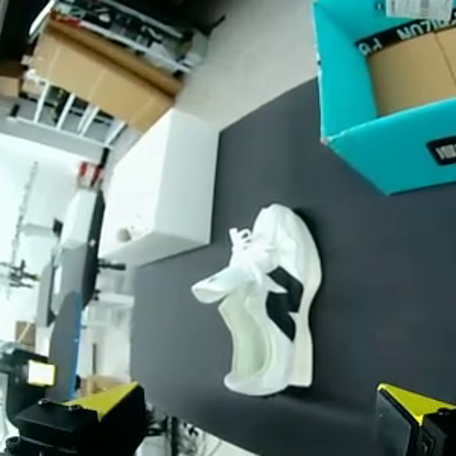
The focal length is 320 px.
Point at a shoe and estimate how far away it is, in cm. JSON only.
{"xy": [265, 291], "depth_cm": 43.3}
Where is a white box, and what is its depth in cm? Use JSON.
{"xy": [160, 187], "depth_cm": 61.3}
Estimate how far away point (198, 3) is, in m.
3.435
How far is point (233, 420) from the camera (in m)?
0.560
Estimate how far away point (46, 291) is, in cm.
267.5
